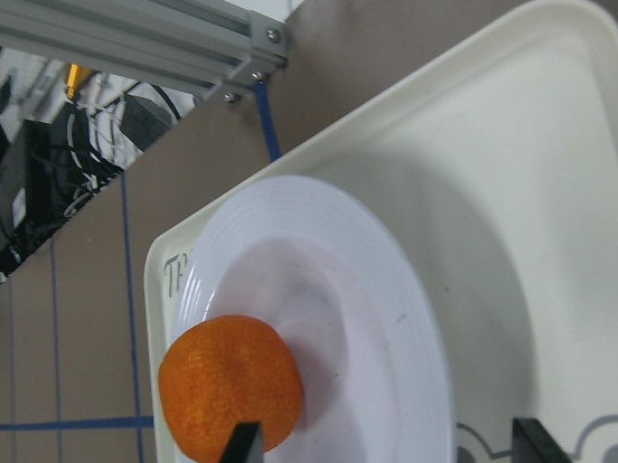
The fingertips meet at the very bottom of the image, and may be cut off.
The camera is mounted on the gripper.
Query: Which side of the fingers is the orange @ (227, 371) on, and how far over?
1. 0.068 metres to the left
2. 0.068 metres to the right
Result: 1
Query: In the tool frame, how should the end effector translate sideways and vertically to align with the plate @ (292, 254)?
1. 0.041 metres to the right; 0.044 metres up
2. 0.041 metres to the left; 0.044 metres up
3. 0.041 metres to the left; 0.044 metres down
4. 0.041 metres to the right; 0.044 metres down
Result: 2
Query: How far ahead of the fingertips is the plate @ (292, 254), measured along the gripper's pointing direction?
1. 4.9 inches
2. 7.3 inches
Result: 1
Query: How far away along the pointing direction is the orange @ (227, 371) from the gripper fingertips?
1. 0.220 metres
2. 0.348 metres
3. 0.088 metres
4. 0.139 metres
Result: 3
